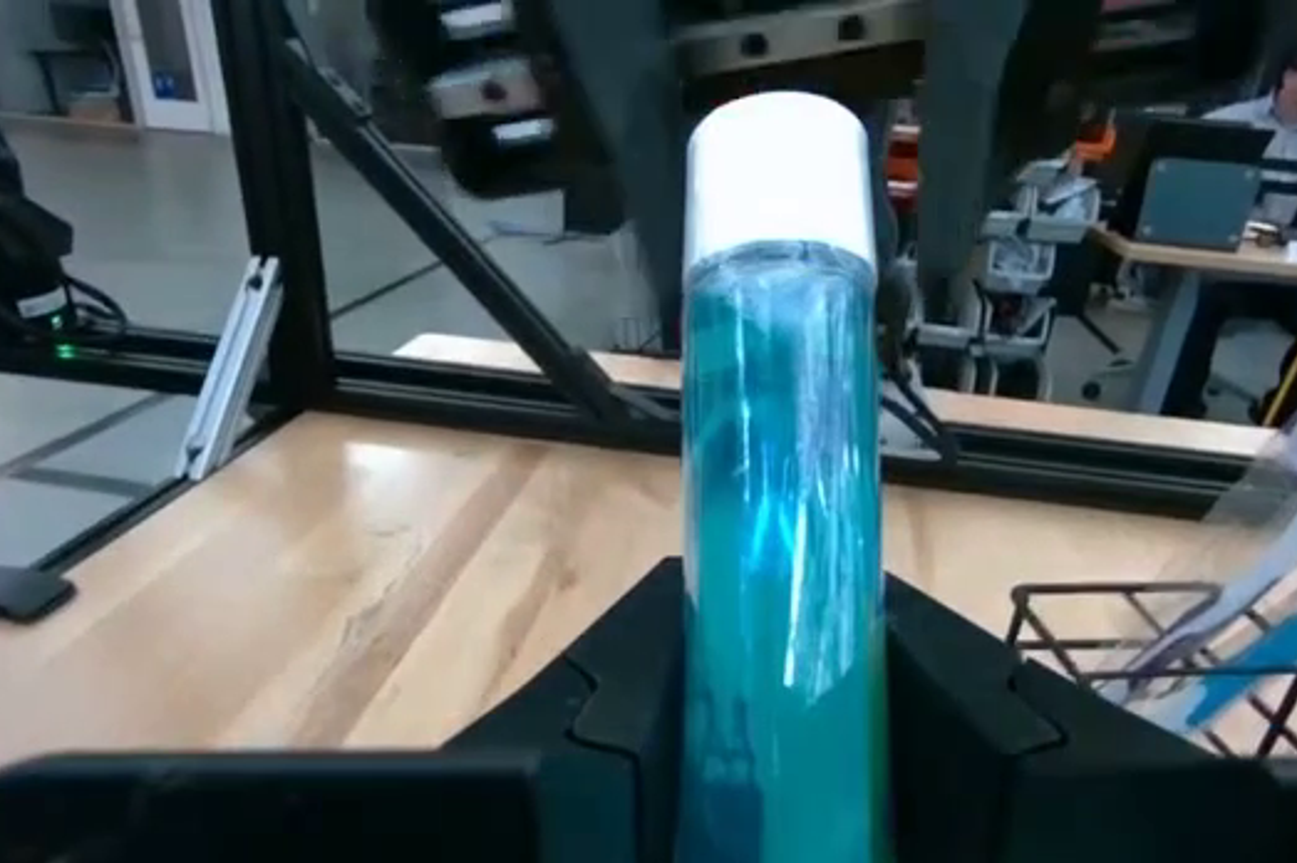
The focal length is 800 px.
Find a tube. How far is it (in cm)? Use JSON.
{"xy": [787, 720], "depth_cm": 7.0}
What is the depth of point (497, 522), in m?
0.452
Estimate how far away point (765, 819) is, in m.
0.068
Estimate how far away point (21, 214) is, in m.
0.542
